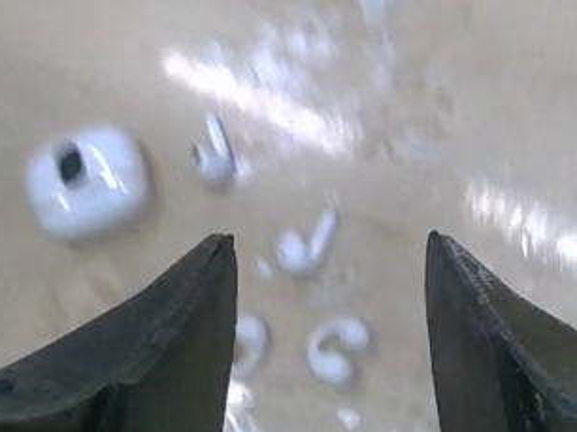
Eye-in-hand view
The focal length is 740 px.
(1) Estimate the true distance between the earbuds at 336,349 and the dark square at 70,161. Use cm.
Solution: about 14.0 centimetres
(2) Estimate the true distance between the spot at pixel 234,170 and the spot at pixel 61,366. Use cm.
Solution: about 25.1 centimetres
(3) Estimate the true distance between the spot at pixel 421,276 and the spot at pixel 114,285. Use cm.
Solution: about 13.7 centimetres
